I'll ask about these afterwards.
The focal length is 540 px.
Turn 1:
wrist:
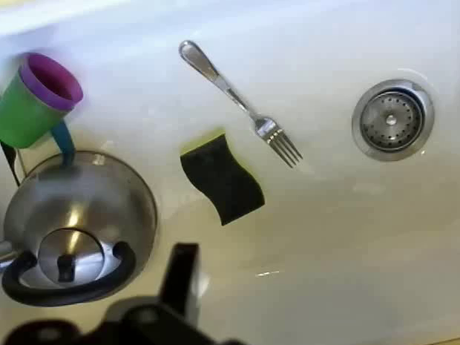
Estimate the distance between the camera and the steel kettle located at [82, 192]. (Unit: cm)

65.5 cm.

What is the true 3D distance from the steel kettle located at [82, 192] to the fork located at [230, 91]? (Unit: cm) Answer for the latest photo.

22.6 cm.

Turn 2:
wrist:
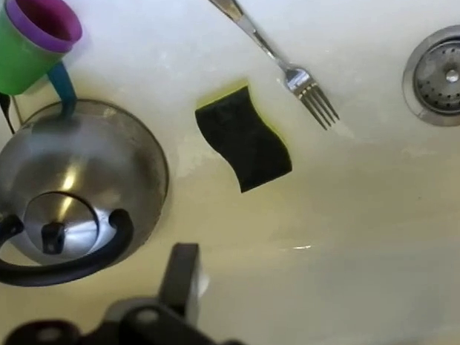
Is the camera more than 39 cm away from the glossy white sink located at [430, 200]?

Yes.

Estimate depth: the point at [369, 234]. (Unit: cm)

68.2 cm.

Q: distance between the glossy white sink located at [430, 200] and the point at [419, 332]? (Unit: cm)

16.6 cm.

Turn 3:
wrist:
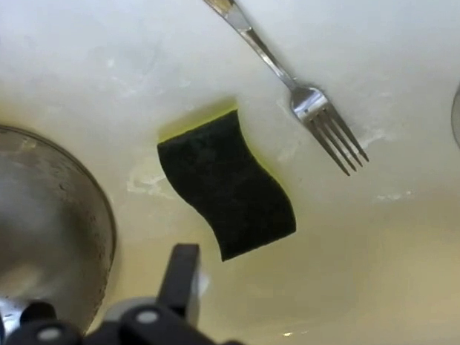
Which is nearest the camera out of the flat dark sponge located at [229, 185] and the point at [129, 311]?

The point at [129, 311].

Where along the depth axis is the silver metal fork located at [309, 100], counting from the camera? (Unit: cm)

42.1 cm.

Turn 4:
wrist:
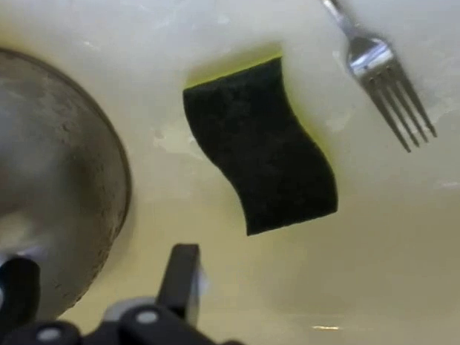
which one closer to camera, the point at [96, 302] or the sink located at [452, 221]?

The sink located at [452, 221].

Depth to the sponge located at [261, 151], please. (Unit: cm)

36.5 cm.

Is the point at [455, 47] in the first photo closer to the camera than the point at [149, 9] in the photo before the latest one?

No.

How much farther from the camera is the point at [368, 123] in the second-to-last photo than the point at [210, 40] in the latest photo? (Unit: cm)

7.7 cm.

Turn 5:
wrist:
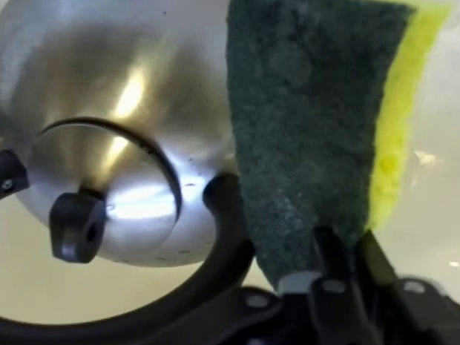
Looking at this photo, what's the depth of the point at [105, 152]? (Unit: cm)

24.0 cm.

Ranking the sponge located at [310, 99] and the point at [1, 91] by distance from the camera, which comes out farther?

The point at [1, 91].

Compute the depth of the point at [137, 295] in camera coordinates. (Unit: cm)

45.0 cm.

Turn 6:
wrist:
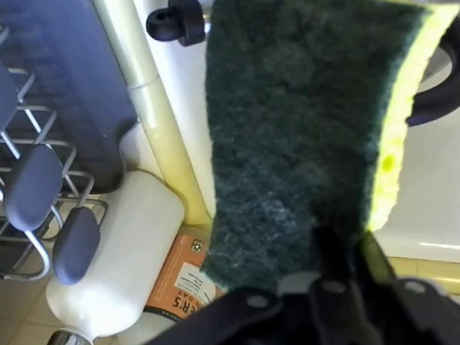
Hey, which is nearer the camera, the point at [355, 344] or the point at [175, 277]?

The point at [355, 344].

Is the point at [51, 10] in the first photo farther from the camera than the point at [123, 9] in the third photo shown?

Yes.

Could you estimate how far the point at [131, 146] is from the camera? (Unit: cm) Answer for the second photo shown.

59.3 cm.

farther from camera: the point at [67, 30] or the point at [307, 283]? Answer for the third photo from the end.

The point at [307, 283].

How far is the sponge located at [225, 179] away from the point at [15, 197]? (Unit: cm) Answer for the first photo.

26.5 cm.

